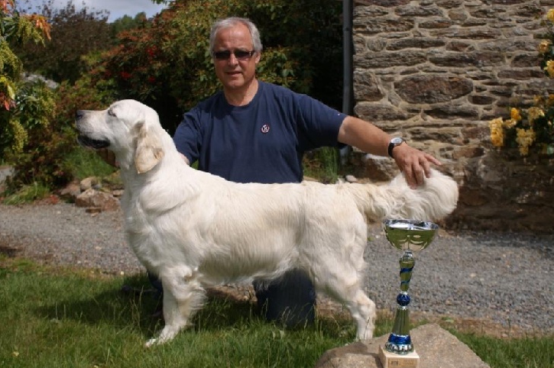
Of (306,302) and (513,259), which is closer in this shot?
(306,302)

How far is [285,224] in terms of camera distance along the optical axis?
3.63 metres

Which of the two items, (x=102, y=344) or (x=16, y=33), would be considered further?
(x=16, y=33)

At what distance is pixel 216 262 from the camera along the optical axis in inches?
146

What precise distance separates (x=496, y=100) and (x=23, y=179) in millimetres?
7333

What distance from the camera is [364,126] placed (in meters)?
3.87

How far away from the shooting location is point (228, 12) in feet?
31.4

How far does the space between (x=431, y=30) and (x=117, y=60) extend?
662 cm

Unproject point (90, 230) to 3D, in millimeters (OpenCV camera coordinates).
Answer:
(-2338, 590, 7411)

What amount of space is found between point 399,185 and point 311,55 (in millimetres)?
6225

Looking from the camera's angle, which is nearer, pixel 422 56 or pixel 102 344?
pixel 102 344

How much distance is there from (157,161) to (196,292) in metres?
0.88

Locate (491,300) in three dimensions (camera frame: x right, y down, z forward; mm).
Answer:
(1743, 946, 4774)

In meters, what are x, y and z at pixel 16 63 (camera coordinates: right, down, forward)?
(-2.16, -1.00, 4.91)

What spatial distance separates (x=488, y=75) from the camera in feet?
23.1

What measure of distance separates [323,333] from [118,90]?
873 cm

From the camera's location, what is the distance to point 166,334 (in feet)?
12.0

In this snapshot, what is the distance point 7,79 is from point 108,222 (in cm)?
326

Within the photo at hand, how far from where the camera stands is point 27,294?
4487 mm

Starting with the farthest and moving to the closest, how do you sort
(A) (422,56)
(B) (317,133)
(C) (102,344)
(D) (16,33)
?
(A) (422,56), (D) (16,33), (B) (317,133), (C) (102,344)

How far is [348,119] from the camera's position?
4003 mm

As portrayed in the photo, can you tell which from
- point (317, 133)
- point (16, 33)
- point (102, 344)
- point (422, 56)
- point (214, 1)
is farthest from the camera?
point (214, 1)

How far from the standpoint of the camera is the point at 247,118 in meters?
4.27
